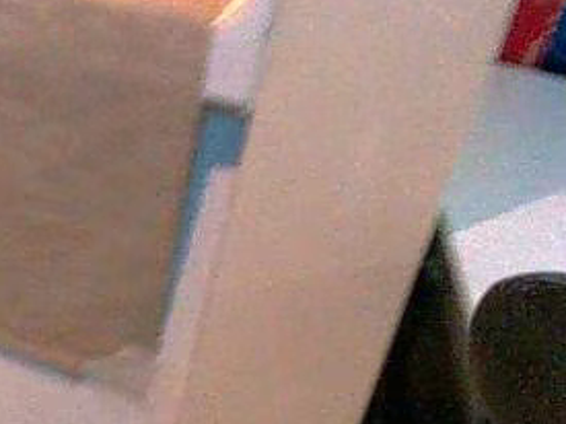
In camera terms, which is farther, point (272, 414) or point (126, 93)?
point (272, 414)

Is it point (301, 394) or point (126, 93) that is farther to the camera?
point (301, 394)

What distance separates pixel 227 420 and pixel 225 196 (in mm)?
131

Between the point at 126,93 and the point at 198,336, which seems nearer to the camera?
the point at 126,93

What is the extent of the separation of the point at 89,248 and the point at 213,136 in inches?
3.54

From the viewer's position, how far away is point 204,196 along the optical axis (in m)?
0.422

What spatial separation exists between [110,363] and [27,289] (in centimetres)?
6.4

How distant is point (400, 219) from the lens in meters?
0.406

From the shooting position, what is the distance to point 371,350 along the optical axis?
0.433 metres

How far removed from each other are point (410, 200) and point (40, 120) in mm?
183

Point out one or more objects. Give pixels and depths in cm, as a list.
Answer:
- white post (363, 239): 41.1 cm

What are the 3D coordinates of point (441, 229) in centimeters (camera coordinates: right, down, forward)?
(7.9, 0.9, 43.9)

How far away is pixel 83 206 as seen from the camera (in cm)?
42.0

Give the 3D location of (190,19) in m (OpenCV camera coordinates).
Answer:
(-0.042, -0.087, 0.381)

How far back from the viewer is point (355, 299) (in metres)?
0.423

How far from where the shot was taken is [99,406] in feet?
1.584

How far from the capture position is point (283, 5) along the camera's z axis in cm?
37.5

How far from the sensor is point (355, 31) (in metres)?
0.376
